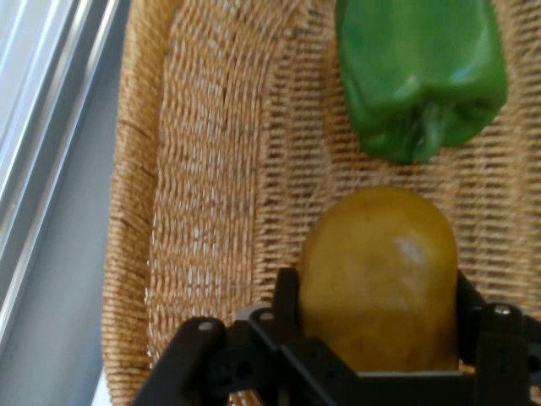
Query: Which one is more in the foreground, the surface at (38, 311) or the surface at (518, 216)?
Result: the surface at (518, 216)
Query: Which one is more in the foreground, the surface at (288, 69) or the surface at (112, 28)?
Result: the surface at (288, 69)
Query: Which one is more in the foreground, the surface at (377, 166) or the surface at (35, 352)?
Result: the surface at (377, 166)
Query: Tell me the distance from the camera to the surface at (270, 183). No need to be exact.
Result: 0.27 m
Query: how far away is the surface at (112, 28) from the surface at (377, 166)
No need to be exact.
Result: 0.25 m
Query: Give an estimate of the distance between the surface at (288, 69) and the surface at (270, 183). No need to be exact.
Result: 0.06 m
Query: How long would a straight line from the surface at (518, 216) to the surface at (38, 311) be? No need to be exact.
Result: 0.34 m
